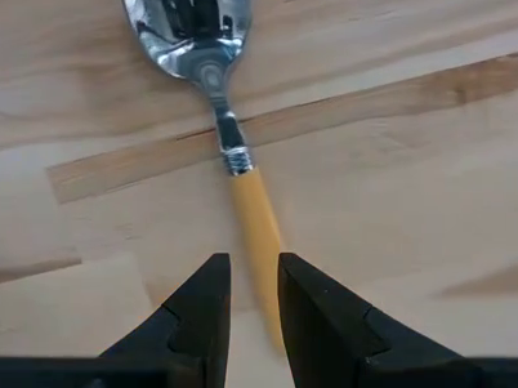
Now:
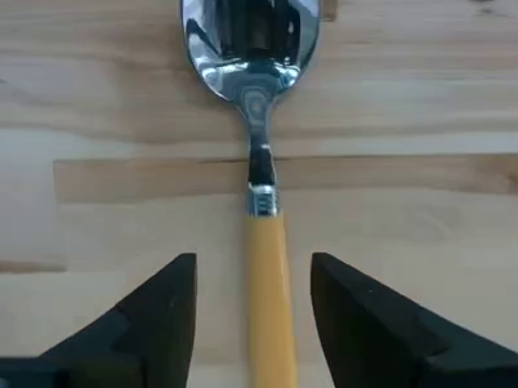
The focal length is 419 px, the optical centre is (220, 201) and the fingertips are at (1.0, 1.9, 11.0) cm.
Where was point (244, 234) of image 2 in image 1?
[230, 193]
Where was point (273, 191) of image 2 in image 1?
[245, 150]
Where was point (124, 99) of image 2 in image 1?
[94, 100]
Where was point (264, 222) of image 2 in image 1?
[244, 178]
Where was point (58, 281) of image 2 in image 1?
[79, 273]
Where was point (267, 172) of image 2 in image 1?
[235, 135]
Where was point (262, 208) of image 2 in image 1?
[238, 167]
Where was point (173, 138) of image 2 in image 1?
[146, 124]
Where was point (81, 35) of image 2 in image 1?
[45, 52]
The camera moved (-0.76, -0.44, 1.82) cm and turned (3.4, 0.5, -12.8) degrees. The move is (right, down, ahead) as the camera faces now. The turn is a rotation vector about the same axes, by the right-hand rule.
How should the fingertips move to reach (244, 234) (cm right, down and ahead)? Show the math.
Same point in image 1: (230, 193)
Lens distortion: small
Corrected for the turn = (230, 193) rotated by (-3.4, -0.5, 12.8) degrees = (225, 220)
Disparity in x = 225 - 244 = -19 px
Pixels from centre = 225 - 220 = 5 px
Depth = (focal length × move right - pixels from centre × move ahead) / disparity = (419 × (-0.76) - 5 × 1.82) / (-19) = (-318.44 - 9.1) / (-19) = -327.54 / (-19) = 17.2 cm
Right of the camera = (x - centre x) × depth / focal length = (244 - 220) × 17.2 / 419 = 1.0 cm
Down from the camera = (y - centre y) × depth / focal length = (234 - 201) × 17.2 / 419 = 1.4 cm
From the fingertips = (right, down, depth) - fingertips = (1.0, 1.4, 17.2) - (1.0, 1.9, 11.0) = (0.0, -0.5, 6.2) cm
Between the fingers? no
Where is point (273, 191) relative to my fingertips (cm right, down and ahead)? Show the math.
Same point in image 1: (245, 150)
Lens distortion: small
Corrected for the turn = (245, 150) rotated by (-3.4, -0.5, 12.8) degrees = (249, 181)
Disparity in x = 249 - 273 = -24 px
Pixels from centre = 249 - 220 = 29 px
Depth = (focal length × move right - pixels from centre × move ahead) / disparity = (419 × (-0.76) - 29 × 1.82) / (-24) = (-318.44 - 52.78) / (-24) = -371.22 / (-24) = 15.5 cm
Right of the camera = (x - centre x) × depth / focal length = (273 - 220) × 15.5 / 419 = 2.0 cm
Down from the camera = (y - centre y) × depth / focal length = (191 - 201) × 15.5 / 419 = -0.4 cm
From the fingertips = (right, down, depth) - fingertips = (2.0, -0.4, 15.5) - (1.0, 1.9, 11.0) = (1.0, -2.3, 4.5) cm
Between the fingers? no
